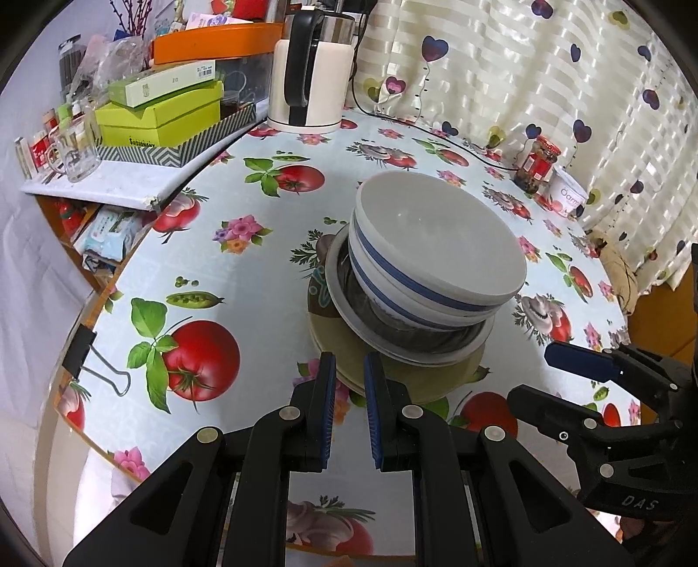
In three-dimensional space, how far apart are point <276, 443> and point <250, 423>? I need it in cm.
The distance is about 11.9 cm.
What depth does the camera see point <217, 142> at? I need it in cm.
Roughly 36.5 cm from the viewpoint.
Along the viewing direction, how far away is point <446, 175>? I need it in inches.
About 16.1 in from the camera.
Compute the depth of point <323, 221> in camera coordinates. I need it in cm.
Roughly 28.2 cm from the viewpoint.
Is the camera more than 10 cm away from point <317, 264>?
Yep.
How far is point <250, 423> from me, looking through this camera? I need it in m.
Point <250, 423> sits about 0.162 m away.
